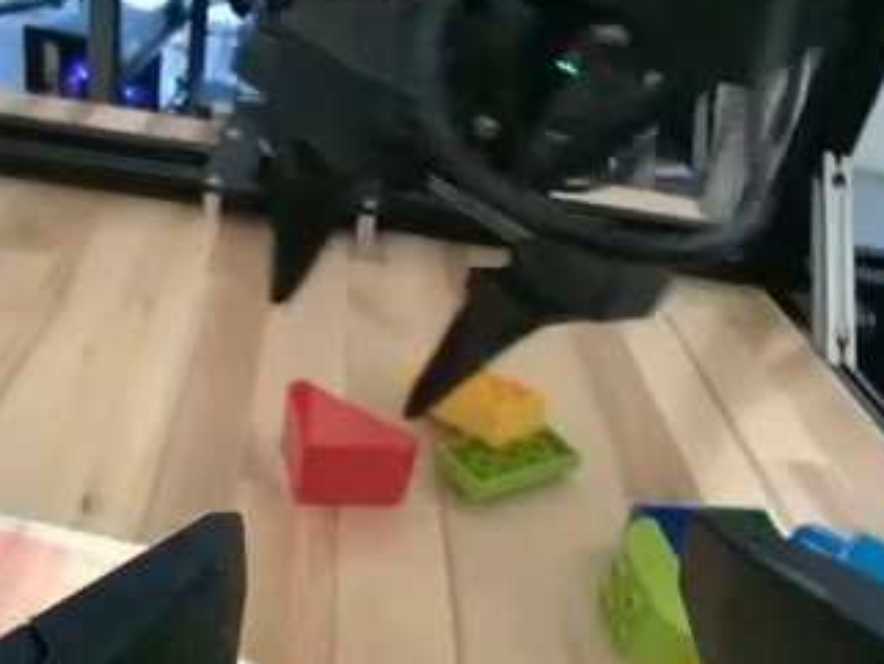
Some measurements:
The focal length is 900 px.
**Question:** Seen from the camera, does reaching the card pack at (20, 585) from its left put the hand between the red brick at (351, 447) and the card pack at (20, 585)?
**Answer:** no

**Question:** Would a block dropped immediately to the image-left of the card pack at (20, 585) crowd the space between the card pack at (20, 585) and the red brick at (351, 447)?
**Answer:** no

